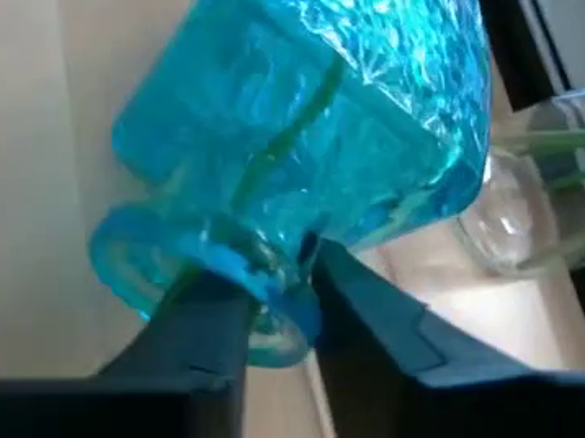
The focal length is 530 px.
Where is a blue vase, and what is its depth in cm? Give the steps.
Location: (301, 126)
Edges: (178, 29), (407, 229)
Apparent span = sqrt((407 - 178)**2 + (229 - 29)**2) = 304 px
Physical span ~ 6.0 cm
Distance from the camera = focal length * physical span / apparent span = 530 * 6.0 / 304 = 10.5 cm
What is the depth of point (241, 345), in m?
0.068
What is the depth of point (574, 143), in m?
0.162
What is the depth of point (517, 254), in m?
0.176
